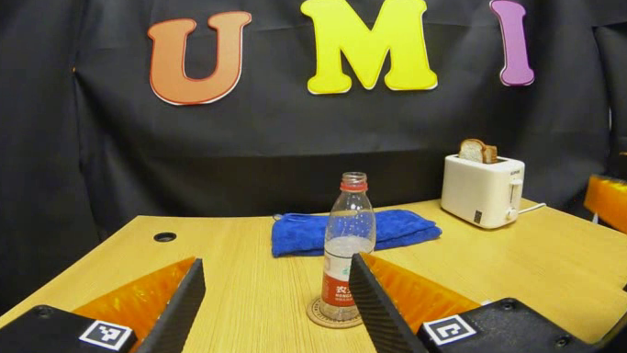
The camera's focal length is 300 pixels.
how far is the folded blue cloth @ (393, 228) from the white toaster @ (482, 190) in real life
roughly 21.8 centimetres
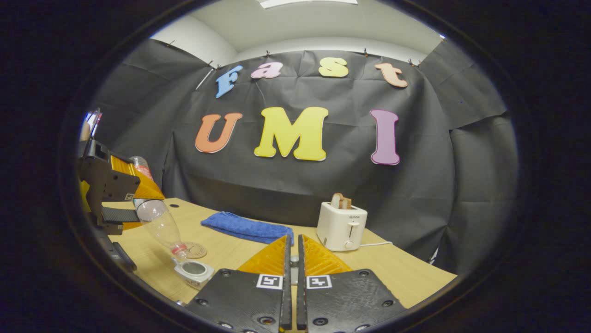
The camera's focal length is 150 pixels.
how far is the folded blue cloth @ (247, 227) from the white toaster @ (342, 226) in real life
roughly 34.3 centimetres
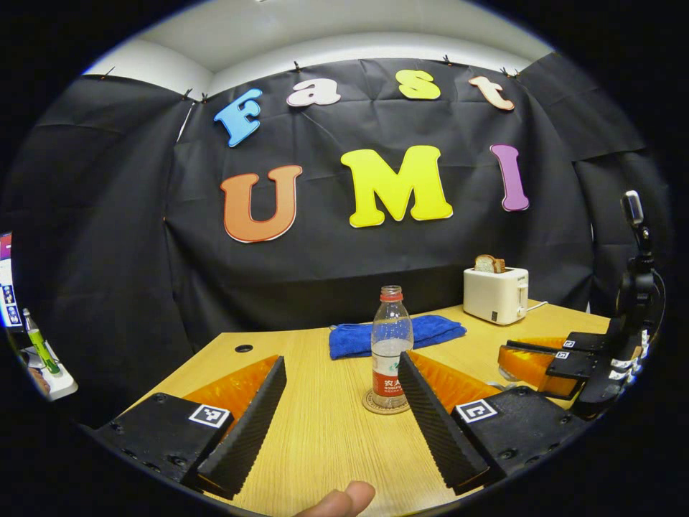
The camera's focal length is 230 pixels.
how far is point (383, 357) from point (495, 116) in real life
roughly 107.8 centimetres
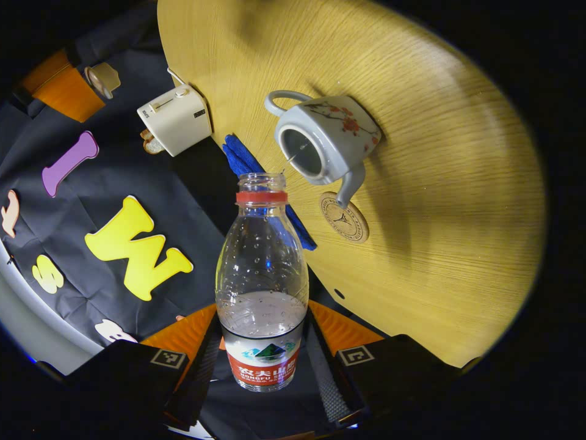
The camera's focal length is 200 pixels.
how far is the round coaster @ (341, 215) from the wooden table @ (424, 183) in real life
roughly 14.1 centimetres
